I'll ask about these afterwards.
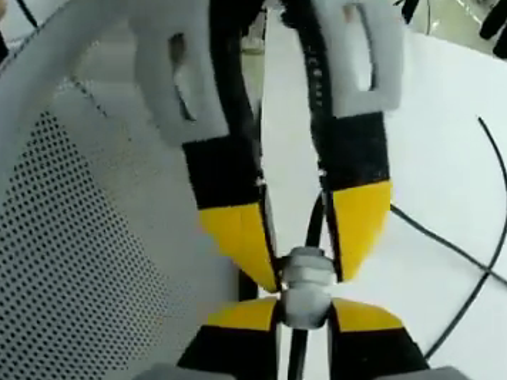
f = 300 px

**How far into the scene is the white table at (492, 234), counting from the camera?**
About 305 millimeters.

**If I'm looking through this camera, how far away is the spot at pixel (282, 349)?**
244 millimeters, roughly.

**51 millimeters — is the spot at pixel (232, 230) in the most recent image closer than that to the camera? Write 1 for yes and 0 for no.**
0

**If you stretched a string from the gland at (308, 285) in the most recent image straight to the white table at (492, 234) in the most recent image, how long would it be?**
Best guess: 353 millimeters.

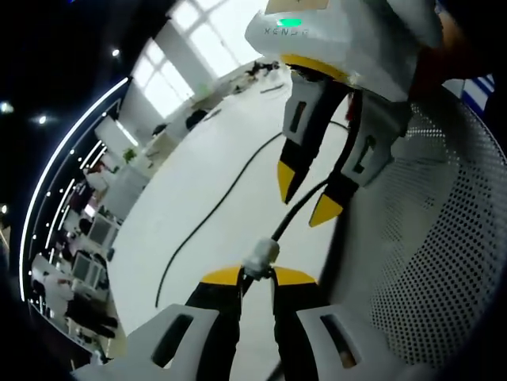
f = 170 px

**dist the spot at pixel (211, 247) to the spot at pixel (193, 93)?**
About 3100 millimeters apart.

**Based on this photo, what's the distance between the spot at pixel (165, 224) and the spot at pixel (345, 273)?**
565 millimeters or so.

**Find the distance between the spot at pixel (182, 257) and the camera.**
Its depth is about 383 millimeters.

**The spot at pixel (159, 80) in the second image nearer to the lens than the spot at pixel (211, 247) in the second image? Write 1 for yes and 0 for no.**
0

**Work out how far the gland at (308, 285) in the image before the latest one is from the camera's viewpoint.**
Close to 108 millimeters.

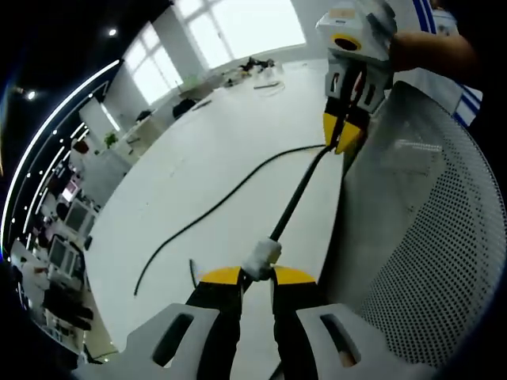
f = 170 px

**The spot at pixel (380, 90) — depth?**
114 millimeters.

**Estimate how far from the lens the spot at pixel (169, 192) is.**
Estimated at 507 millimeters.

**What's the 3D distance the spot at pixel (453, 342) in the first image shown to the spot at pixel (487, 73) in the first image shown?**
I'd say 588 millimeters.

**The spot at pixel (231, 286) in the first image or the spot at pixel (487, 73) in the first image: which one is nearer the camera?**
That would be the spot at pixel (231, 286) in the first image.

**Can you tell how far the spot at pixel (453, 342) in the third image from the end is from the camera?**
I'd estimate 244 millimeters.

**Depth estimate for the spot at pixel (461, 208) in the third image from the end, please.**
Approximately 321 millimeters.

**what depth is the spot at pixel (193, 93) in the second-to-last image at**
The depth is 2539 millimeters.

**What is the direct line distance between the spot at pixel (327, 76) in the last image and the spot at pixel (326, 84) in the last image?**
approx 11 millimeters

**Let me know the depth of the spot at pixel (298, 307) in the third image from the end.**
About 106 millimeters.

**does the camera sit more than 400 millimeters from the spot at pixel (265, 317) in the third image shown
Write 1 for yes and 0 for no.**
0

